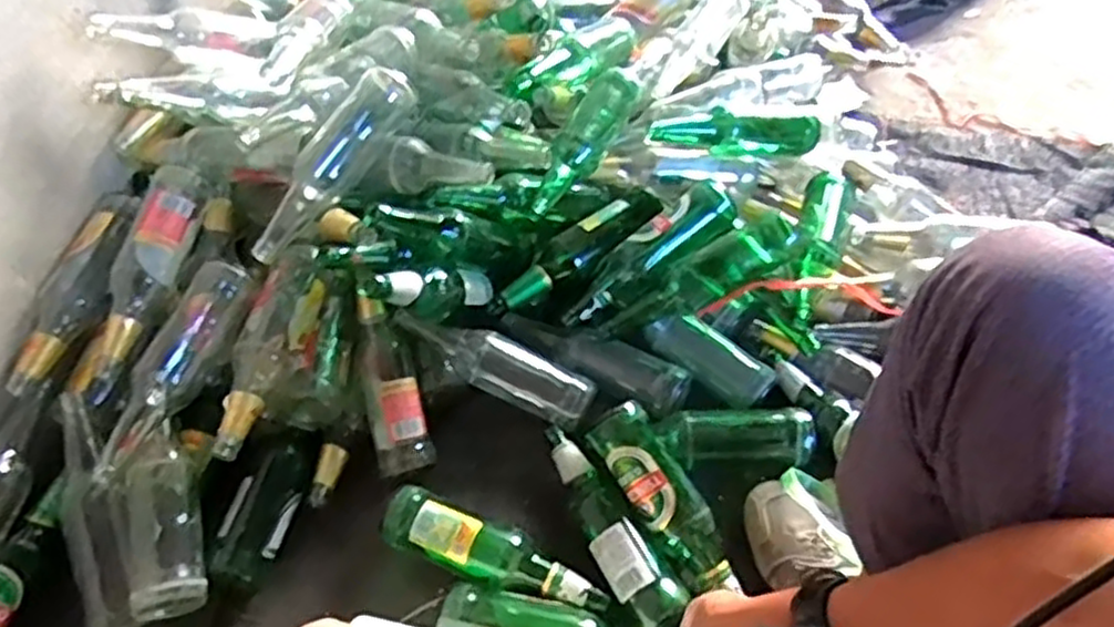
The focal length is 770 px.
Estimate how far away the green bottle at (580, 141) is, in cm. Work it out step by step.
Edges: (632, 70), (533, 212)
True size ≈ 23.0 cm
Size in pixels = √((632 − 533)² + (212 − 70)²) = 173 px
Depth = focal length × true size / size in pixels = 770 × 23.0 / 173 = 102.4 cm
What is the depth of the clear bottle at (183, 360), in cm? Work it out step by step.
Edges: (241, 267), (98, 483)
True size ≈ 29.5 cm
Size in pixels = √((241 − 98)² + (483 − 267)²) = 259 px
Depth = focal length × true size / size in pixels = 770 × 29.5 / 259 = 87.7 cm
